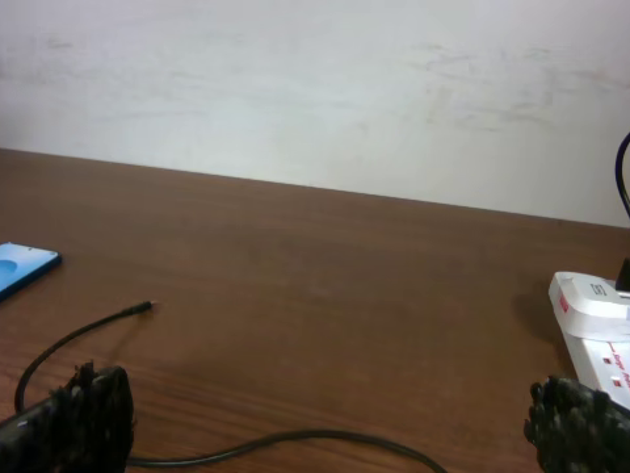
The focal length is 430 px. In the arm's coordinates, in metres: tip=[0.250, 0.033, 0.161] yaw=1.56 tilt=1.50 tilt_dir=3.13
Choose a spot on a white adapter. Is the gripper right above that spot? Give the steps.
White adapter: at (609, 319)
Going straight down, the gripper lands: below the image
Error right in the image ≈ 0.211 m
Error up in the image ≈ 0.188 m
Image right, in the arm's axes = (cos(yaw), sin(yaw)) = (cos(1.56), sin(1.56)) = (0.011, 1.000)
Image up, in the arm's axes = (-sin(yaw), cos(yaw)) = (-1.000, 0.011)
Move = error right * image right + error up * image up = 0.211 * (0.011, 1.000) + 0.188 * (-1.000, 0.011) = (-0.186, 0.213) m
New position = tip + move = (0.250, 0.033) + (-0.186, 0.213) = (0.064, 0.246) m
Length of the move = sqrt((-0.186)^2 + 0.213^2) = 0.283 m
Lined up (within 0.02 m)? 0.283 >= 0.02, so no
